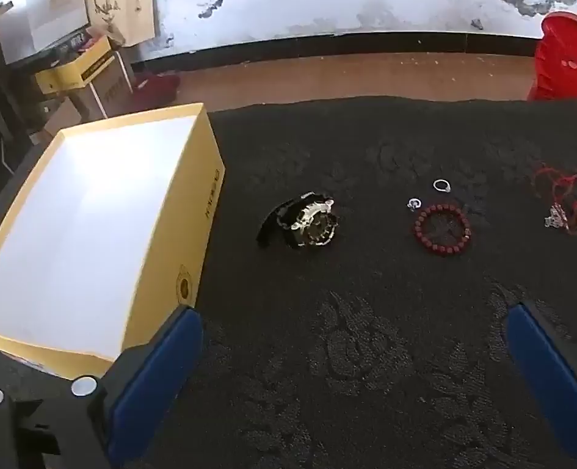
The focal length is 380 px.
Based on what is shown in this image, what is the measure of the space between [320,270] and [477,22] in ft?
5.33

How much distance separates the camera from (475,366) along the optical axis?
0.29 m

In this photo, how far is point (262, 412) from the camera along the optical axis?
305 mm

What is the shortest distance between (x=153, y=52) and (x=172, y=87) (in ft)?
1.04

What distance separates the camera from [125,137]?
46.4 centimetres

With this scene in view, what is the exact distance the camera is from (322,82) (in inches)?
57.97

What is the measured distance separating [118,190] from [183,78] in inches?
55.01

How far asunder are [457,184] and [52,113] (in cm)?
143.5

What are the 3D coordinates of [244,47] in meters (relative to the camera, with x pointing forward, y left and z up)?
(1.620, 0.235, 0.876)

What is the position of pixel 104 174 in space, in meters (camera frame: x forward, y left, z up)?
(0.522, 0.285, 0.084)

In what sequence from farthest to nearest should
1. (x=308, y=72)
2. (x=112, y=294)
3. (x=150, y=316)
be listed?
(x=308, y=72) > (x=112, y=294) > (x=150, y=316)

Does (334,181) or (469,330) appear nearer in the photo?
(469,330)

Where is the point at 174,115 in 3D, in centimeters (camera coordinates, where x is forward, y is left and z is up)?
(43.3, 14.5, 14.3)

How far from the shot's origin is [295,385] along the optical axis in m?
0.32

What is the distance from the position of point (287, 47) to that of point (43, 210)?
4.841 feet

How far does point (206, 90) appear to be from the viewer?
1.58m

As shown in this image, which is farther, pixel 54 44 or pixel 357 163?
pixel 54 44

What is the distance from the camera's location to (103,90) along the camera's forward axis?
1.36m

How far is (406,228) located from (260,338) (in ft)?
0.64

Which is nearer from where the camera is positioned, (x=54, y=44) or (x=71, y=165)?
(x=71, y=165)

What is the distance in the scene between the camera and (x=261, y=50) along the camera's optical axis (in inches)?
63.95

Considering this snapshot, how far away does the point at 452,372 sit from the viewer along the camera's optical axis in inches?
11.57

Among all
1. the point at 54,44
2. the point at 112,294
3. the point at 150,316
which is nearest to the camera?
the point at 150,316
